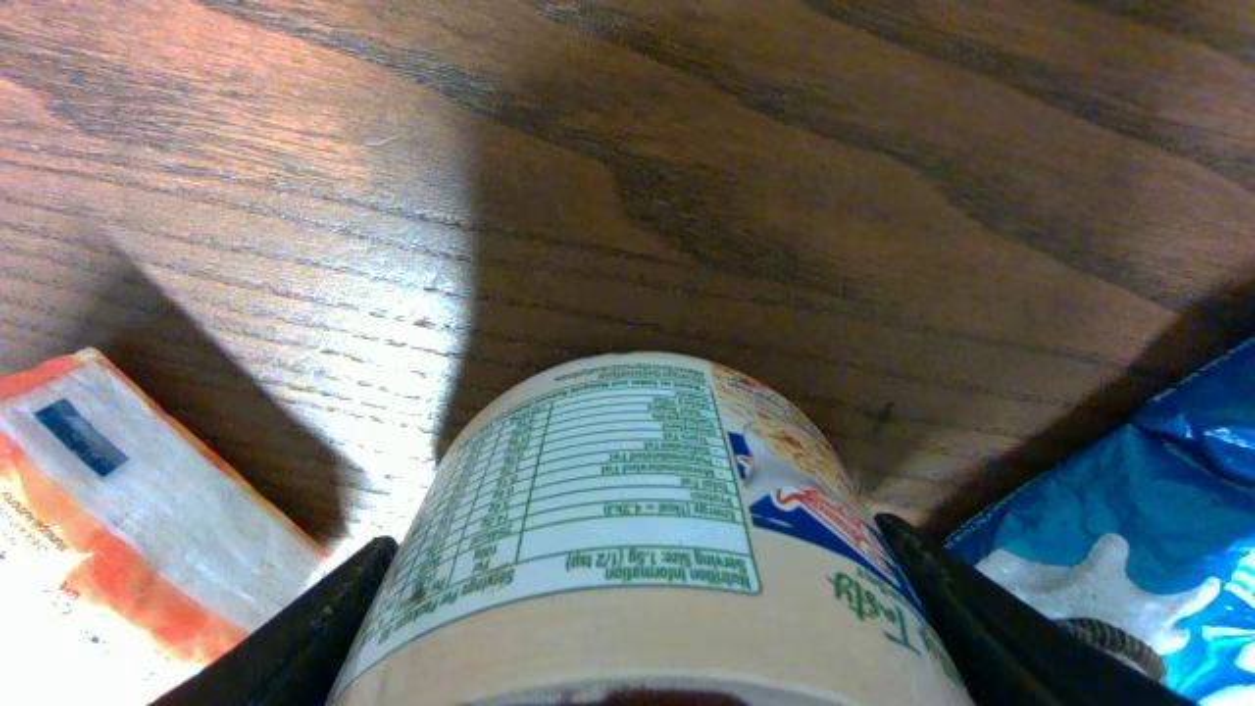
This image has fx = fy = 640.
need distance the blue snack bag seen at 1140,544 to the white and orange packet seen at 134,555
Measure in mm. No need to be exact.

139 mm

